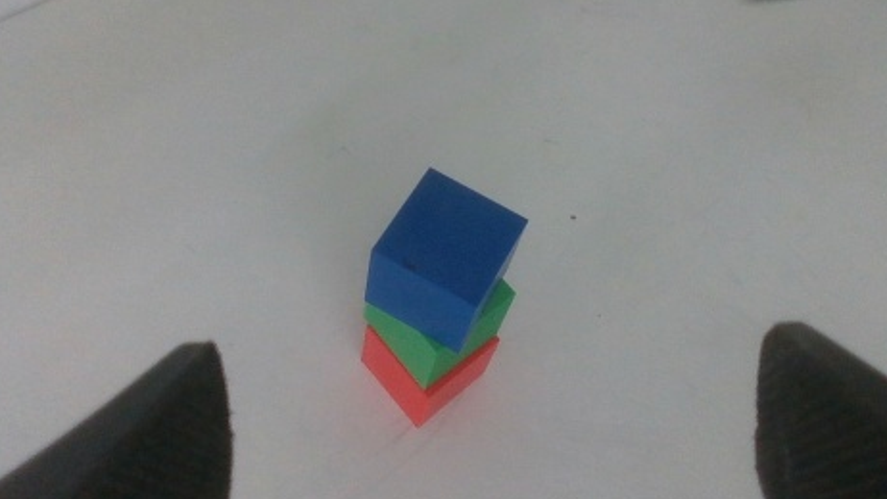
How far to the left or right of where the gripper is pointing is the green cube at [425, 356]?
2.4 cm left
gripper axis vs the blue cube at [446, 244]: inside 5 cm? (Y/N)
N
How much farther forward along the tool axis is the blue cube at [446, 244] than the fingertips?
23.5 cm
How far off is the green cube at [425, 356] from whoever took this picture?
40.1 cm
